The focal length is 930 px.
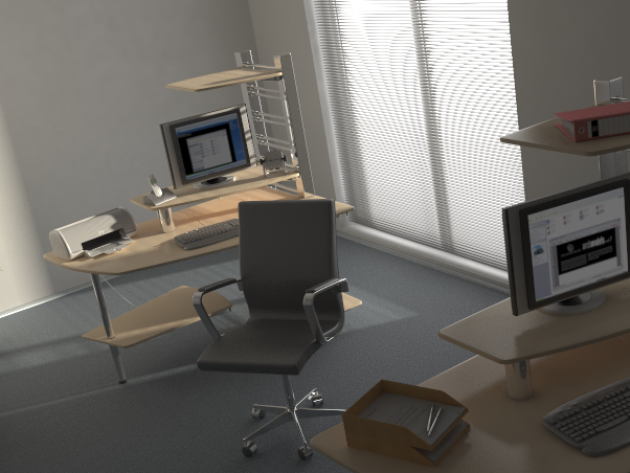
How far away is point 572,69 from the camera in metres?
4.50

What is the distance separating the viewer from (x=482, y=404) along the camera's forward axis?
293 centimetres

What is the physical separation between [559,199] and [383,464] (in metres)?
1.01

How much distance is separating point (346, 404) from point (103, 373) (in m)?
1.59

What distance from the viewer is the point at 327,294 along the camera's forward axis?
4264 mm

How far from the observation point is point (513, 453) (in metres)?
2.65

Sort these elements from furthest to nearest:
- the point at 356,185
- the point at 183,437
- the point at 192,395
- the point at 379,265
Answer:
the point at 356,185, the point at 379,265, the point at 192,395, the point at 183,437

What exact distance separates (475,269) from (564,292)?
270cm

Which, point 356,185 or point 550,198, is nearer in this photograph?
point 550,198

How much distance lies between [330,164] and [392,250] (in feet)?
2.78

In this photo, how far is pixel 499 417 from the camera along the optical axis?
2848 millimetres

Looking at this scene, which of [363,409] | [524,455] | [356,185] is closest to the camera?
[524,455]

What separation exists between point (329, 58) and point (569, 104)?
7.46 feet

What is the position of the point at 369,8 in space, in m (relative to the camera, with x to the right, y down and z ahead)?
(0.36, -1.49, 6.08)

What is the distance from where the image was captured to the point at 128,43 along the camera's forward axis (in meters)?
6.62

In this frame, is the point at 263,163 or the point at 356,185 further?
the point at 356,185

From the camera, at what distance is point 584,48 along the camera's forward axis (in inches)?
173

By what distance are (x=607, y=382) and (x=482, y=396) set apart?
40 cm

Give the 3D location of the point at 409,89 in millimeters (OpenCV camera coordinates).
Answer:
(613, -950, 5984)

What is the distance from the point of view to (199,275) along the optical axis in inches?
261

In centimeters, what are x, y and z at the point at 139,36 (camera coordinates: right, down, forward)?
(-124, -142, 666)

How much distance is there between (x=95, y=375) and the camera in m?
5.37

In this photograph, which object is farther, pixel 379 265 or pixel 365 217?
pixel 365 217
